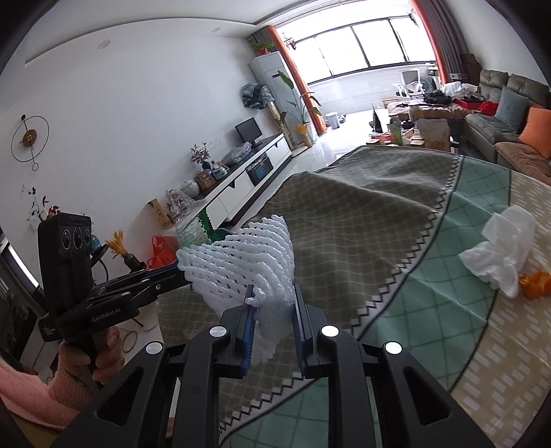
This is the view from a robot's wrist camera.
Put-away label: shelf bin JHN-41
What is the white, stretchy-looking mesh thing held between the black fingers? A white foam net
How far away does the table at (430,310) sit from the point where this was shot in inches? 4.5 in
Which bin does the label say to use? Bin JHN-41
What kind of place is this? It looks like a living space in a home, with a sofa, cabinets and a cloth-covered table.
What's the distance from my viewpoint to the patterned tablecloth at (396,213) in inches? 7.6 in
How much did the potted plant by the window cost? Can't tell from the photo.
